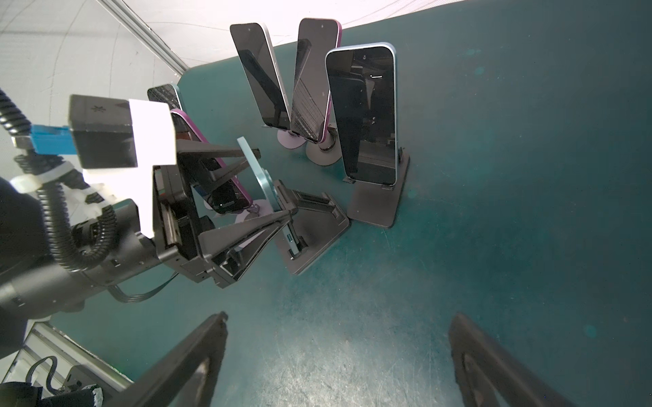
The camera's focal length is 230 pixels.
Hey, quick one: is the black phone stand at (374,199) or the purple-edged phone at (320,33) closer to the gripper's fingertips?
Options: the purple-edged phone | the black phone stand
the black phone stand
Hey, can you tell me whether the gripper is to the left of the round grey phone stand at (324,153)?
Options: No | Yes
No
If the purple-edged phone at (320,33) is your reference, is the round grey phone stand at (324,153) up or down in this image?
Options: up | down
down
